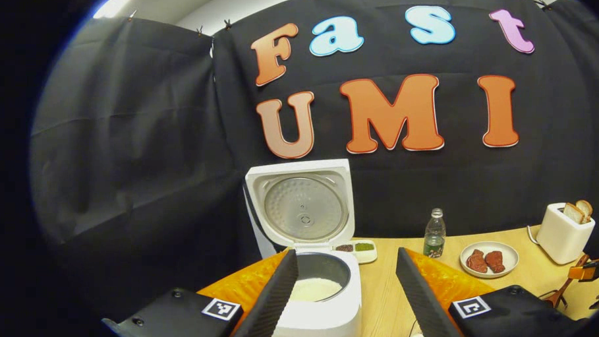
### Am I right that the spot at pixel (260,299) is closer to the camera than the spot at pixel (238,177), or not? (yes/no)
yes

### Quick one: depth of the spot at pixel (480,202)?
Maybe 21.3 inches.

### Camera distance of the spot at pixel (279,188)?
18.8 inches, roughly.

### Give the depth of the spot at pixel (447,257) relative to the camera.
19.4 inches.

